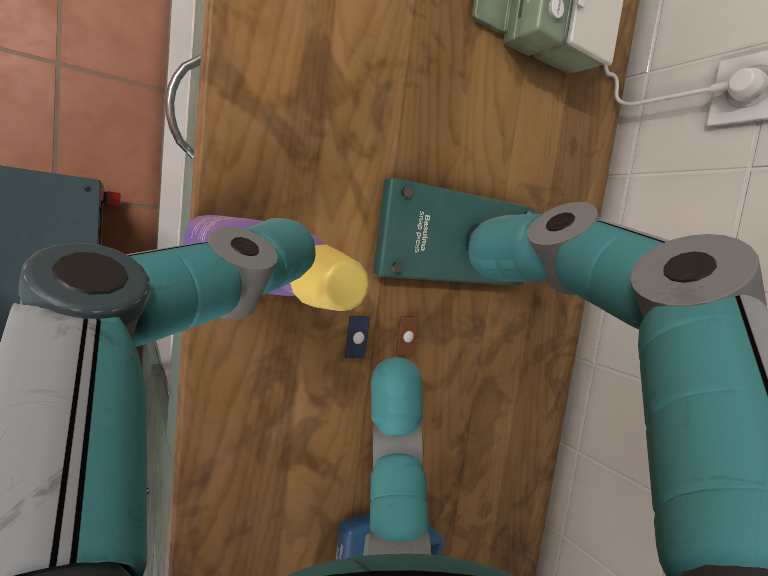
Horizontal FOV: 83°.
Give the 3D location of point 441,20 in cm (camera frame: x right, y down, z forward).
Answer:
(6.5, -30.3, 49.1)

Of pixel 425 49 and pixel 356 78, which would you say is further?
pixel 425 49

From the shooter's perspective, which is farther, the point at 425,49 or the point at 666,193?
the point at 666,193

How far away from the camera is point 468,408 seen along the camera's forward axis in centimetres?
61.8

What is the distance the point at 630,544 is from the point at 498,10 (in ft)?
2.511

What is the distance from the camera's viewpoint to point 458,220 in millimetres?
528

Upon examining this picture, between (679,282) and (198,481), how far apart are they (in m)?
0.468

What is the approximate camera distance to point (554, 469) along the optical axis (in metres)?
0.755

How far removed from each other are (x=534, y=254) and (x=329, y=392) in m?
0.403

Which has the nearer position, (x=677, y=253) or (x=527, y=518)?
(x=677, y=253)

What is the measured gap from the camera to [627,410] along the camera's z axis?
25.94 inches

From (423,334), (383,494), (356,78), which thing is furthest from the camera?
(423,334)

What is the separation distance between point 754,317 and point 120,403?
10.8 cm

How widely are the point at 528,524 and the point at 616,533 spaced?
137 mm

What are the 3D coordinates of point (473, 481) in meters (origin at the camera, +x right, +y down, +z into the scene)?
(0.134, 0.290, 0.650)

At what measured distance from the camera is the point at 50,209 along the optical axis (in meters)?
0.795

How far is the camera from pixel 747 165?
0.546 meters

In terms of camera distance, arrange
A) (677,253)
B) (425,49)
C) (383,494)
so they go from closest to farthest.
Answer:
(677,253) < (383,494) < (425,49)

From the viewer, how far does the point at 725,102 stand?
0.561 metres

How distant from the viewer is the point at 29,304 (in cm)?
8.0

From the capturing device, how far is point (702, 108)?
1.938 ft

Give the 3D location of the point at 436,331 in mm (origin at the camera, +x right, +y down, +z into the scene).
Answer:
(68, 57, 563)

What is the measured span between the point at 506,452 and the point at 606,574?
24.5cm
